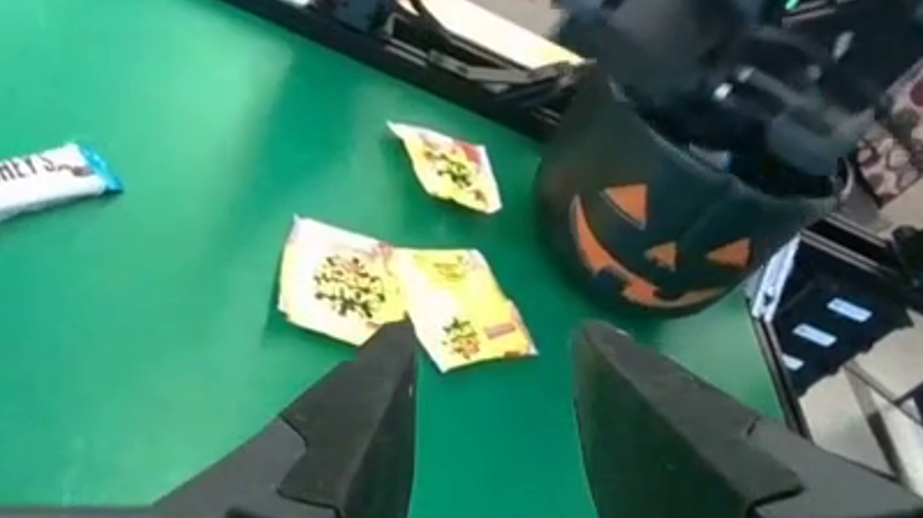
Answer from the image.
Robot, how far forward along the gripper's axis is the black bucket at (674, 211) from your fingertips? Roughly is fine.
About 30cm
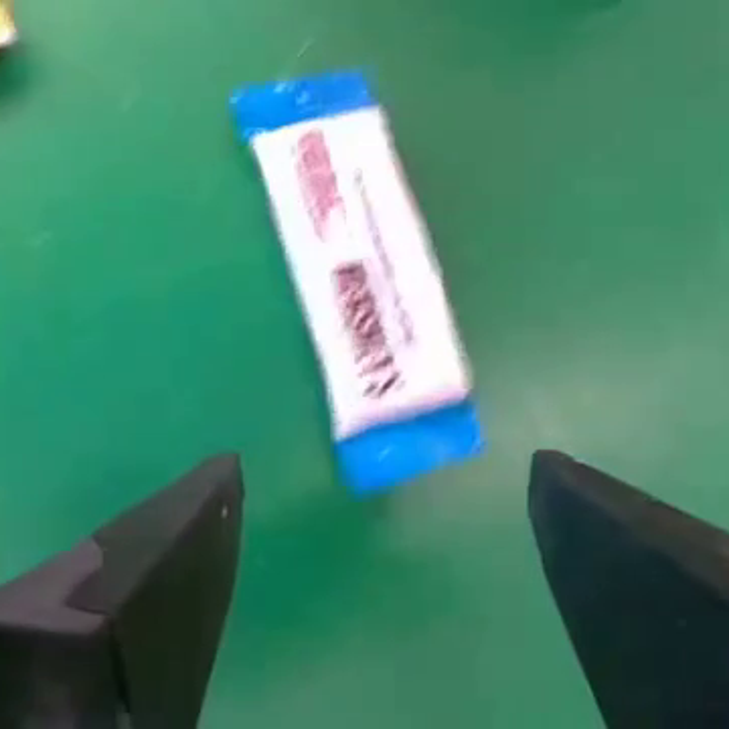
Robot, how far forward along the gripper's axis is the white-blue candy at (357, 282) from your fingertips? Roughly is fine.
About 5cm
